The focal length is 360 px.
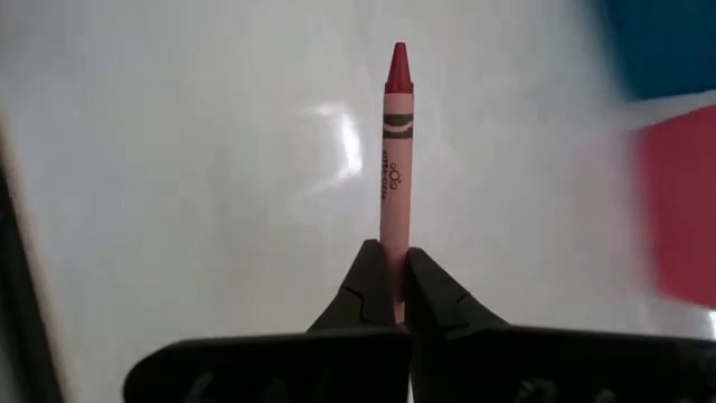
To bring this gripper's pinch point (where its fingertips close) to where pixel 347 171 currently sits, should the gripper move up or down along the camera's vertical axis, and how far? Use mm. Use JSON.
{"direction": "up", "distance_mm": 41}

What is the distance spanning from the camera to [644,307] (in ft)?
1.133

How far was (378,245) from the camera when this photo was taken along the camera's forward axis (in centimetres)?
10.3

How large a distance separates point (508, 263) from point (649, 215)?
0.580 feet

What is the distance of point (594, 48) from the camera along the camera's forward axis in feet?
1.163

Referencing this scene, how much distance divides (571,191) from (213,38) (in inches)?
12.58

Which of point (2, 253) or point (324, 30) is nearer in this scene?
point (2, 253)

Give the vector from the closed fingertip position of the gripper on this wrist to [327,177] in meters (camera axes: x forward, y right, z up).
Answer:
(0.148, -0.033, 0.037)

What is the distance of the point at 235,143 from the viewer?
23.9 centimetres

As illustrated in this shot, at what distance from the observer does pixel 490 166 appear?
11.95 inches

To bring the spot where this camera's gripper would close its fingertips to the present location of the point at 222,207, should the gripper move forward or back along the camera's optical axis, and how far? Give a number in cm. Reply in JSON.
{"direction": "forward", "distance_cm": 12.2}

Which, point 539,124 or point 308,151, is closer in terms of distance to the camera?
point 308,151

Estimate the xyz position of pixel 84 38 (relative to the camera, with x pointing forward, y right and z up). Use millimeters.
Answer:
(213, -163, 97)

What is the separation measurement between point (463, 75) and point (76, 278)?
303 mm

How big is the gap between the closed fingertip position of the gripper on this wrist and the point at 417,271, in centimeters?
2.4

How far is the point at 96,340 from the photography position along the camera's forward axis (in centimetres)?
19.7

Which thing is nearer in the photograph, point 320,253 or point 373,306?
point 373,306

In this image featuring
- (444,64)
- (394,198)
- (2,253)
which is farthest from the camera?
(444,64)

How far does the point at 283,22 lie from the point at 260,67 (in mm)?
39

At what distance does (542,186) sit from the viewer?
0.319 metres

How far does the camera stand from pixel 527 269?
0.306 m

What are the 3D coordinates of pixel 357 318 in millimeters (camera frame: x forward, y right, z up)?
(65, 0, -20)

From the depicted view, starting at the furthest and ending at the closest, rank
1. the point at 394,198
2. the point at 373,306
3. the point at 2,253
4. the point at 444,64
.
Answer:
the point at 444,64
the point at 2,253
the point at 394,198
the point at 373,306

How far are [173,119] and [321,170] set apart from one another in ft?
0.325

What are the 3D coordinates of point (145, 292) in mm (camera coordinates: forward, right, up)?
(210, -124, -52)

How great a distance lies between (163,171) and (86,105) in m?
0.055

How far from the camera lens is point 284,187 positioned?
0.247m
